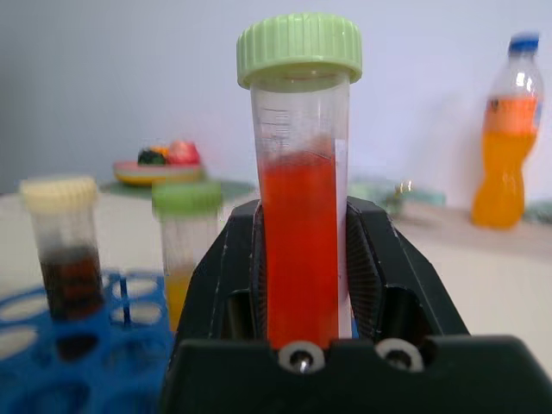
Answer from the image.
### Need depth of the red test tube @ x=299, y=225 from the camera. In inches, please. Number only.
3

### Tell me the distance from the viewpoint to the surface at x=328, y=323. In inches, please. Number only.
4

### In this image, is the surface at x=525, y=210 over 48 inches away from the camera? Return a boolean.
false

